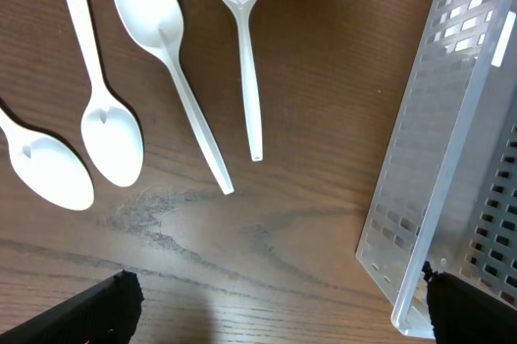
How far off is the white basket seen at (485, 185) from the hand's fingertips? Reply in plain English. The separation between the fingertips and the white basket measures 0.270 m.
